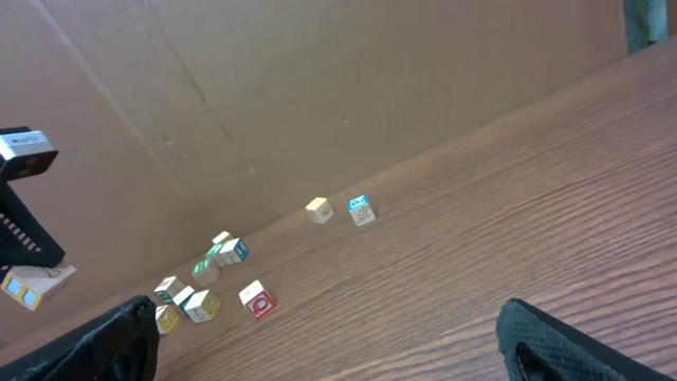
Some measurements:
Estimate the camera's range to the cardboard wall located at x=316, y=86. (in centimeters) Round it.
The cardboard wall located at x=316, y=86 sits about 57cm away.
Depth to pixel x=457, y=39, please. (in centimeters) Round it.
About 55cm.
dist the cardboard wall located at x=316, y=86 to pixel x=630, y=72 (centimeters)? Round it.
I'd say 48cm.
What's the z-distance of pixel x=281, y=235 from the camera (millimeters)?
About 599mm from the camera.
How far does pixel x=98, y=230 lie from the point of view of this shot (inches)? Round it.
Looks like 27in.
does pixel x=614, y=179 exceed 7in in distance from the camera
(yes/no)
Yes.
